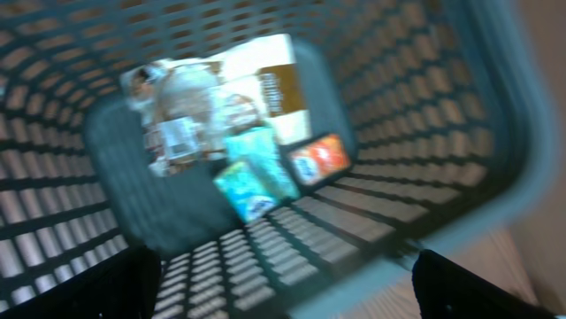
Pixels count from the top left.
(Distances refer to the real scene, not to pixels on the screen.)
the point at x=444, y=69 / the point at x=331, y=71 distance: 19.6 centimetres.
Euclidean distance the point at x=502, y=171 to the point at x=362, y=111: 20.9 centimetres.
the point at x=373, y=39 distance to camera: 34.2 centimetres.
